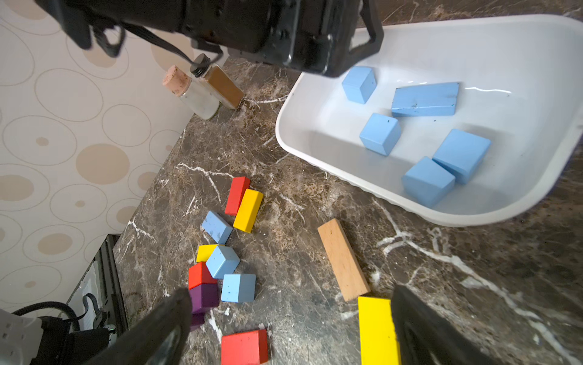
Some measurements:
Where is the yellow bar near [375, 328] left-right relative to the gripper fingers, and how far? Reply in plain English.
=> Roughly 0.074 m to the right for the yellow bar near [375, 328].
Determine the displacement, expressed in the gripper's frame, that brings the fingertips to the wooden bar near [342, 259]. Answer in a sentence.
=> The hand-frame displacement from the fingertips to the wooden bar near [342, 259] is 0.053 m to the right, 0.075 m down and 0.094 m forward.
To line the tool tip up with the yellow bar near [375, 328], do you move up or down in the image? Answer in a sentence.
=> Go down to aim at the yellow bar near [375, 328].
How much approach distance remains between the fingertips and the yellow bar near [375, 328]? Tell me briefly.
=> 0.043 m along the approach axis.
